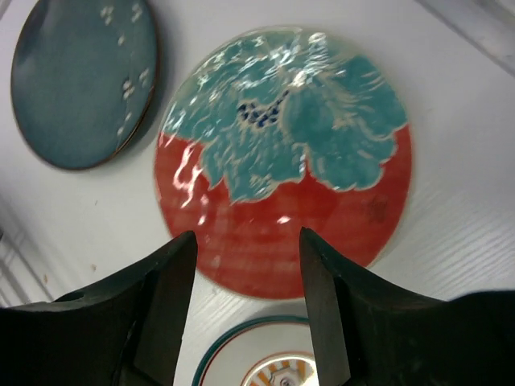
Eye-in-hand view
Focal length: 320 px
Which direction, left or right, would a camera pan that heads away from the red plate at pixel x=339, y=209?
Left.
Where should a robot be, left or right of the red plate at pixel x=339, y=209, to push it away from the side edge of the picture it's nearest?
Right.
